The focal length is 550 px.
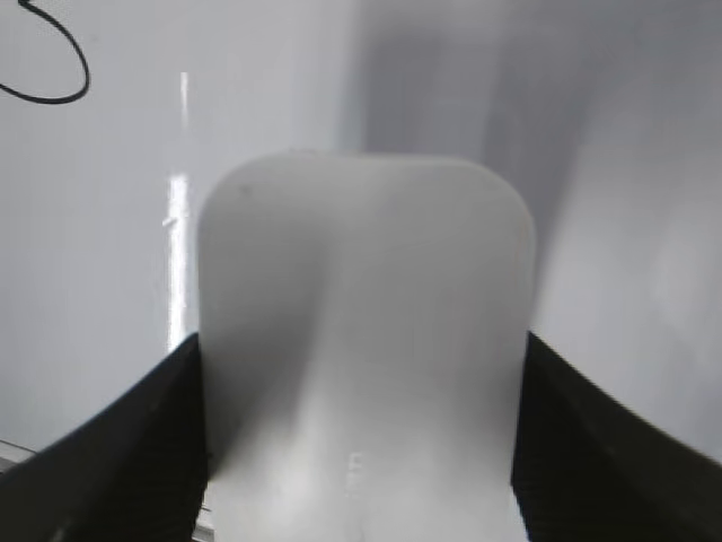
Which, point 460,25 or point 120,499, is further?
point 460,25

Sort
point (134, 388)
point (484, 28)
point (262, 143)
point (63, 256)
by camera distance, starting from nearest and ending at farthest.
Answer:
point (134, 388), point (484, 28), point (262, 143), point (63, 256)

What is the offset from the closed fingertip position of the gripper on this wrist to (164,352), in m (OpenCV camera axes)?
(-0.088, 0.020, 0.128)

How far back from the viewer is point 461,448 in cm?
10.5

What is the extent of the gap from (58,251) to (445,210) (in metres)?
0.215

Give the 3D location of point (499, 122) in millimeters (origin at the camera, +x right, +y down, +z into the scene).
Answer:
(43, -41, 177)

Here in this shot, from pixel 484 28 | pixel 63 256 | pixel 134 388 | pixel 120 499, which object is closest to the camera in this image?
pixel 120 499

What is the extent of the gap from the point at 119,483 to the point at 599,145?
0.157 m

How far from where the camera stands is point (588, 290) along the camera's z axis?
18.6 centimetres

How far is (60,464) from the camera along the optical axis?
7.1 cm

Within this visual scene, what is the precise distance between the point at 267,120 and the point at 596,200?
11.5 cm

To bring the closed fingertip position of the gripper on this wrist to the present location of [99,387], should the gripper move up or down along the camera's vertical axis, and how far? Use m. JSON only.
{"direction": "down", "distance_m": 0.041}

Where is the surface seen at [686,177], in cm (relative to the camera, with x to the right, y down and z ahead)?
(9.7, -2.2, 16.7)

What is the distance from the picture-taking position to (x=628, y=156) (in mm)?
170

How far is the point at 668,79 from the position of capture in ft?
0.527

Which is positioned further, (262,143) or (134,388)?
(262,143)

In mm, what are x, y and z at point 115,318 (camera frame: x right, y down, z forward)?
(-112, 31, 251)

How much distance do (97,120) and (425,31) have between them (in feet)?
0.441

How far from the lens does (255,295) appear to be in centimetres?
9.9

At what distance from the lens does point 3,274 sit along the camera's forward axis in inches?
10.43

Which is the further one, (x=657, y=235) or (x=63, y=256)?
(x=63, y=256)

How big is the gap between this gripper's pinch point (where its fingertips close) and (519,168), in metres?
0.094

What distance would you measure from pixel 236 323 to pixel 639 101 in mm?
135

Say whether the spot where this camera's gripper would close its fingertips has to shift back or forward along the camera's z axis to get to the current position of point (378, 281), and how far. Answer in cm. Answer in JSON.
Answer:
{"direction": "back", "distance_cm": 2.4}

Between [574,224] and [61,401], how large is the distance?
0.255 meters

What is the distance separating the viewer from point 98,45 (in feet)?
0.691

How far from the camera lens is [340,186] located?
9.5cm
